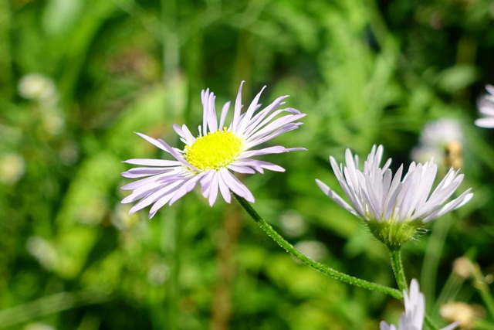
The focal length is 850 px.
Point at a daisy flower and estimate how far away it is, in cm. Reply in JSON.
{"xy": [211, 154], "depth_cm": 11.3}
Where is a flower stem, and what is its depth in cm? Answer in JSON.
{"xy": [314, 263], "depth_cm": 9.1}
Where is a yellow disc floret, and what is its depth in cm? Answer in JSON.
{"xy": [214, 150], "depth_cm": 11.3}
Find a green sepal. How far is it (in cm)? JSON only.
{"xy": [394, 231], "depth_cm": 9.7}
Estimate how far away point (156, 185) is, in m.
0.104
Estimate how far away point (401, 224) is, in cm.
9.7
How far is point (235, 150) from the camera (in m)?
0.114
